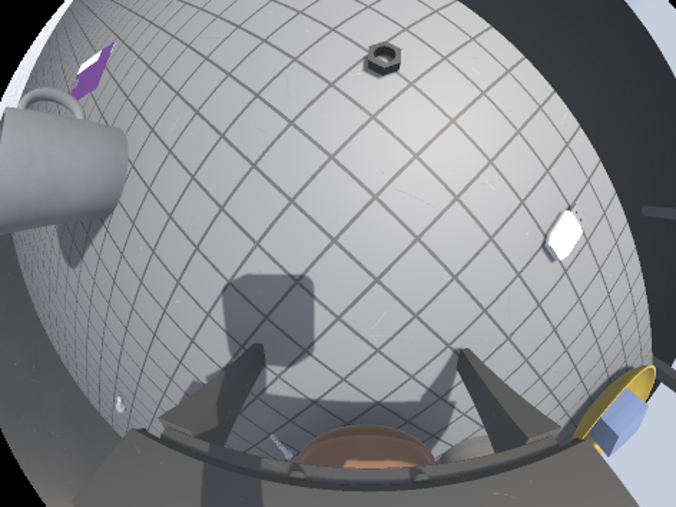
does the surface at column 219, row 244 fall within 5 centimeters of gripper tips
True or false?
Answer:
false
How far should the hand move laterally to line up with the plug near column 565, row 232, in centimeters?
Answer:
11.5 centimeters to the right
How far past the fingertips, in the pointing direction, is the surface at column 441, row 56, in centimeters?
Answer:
0.6 centimeters
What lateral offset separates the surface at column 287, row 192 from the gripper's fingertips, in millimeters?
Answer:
36 millimeters to the left
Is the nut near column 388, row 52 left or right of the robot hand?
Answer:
right
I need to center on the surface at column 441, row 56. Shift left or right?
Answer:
right
